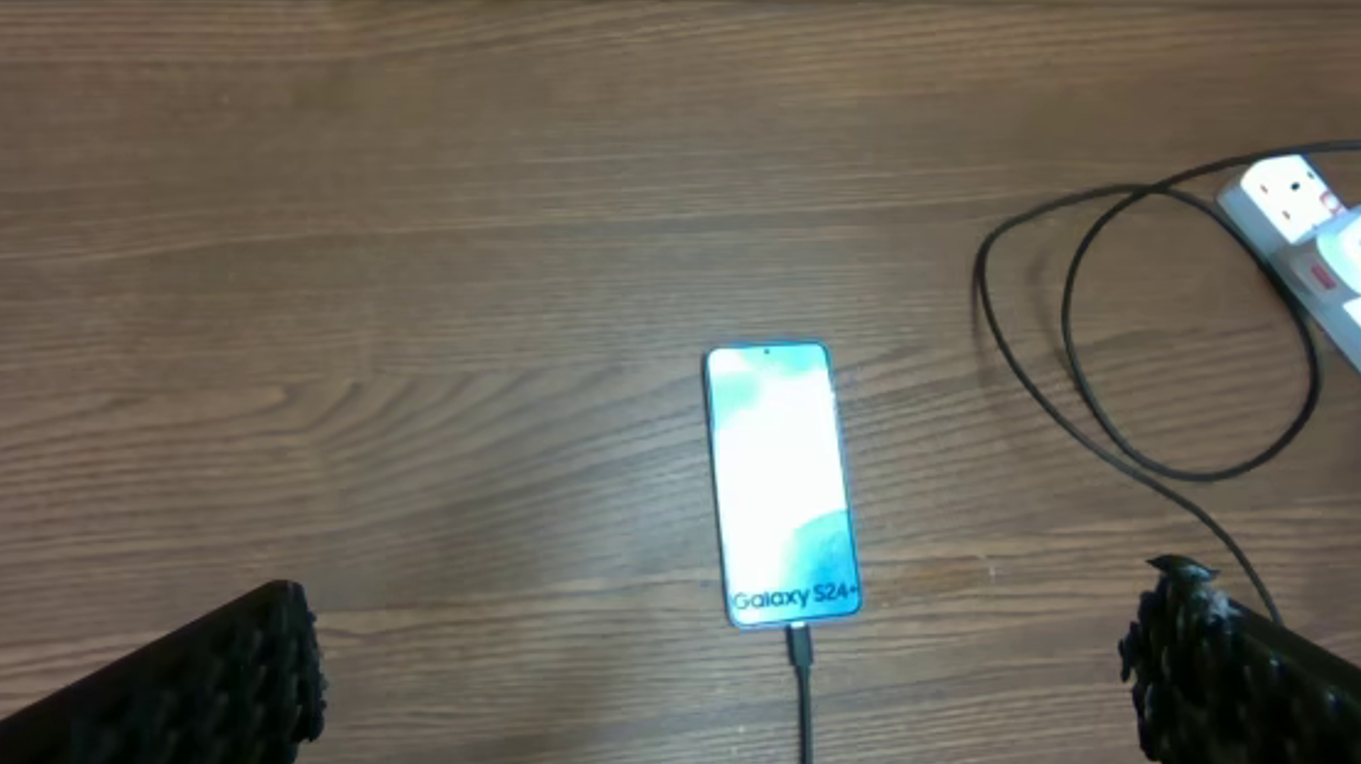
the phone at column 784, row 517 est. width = 0.074 m
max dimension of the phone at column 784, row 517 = 0.156 m
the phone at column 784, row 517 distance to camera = 0.451 m
